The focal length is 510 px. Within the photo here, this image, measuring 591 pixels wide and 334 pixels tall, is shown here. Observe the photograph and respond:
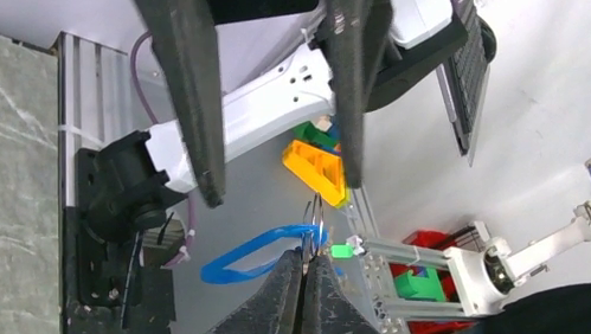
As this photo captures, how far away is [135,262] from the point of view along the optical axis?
1.968 feet

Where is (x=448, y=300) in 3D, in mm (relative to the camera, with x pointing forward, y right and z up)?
(1044, 324, -281)

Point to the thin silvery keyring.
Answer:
(313, 213)

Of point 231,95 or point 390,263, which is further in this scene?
point 390,263

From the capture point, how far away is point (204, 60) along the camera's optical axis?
0.460ft

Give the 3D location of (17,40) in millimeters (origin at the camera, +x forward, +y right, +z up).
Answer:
(703, -362, 163)

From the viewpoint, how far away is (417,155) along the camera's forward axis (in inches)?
64.10

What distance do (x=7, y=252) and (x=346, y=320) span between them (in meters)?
0.534

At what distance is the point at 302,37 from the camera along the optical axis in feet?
2.718

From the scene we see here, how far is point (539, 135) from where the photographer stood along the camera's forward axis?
1.711m

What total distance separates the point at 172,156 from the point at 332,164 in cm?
48.2

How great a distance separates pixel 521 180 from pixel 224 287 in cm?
170.4

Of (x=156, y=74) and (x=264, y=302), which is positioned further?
(x=156, y=74)

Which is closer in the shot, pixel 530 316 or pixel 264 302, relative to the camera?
pixel 264 302

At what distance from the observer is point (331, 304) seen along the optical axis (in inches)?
3.88

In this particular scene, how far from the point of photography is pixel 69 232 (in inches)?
22.70

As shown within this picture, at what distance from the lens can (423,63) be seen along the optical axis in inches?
17.92

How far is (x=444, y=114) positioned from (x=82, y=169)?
3.532 ft
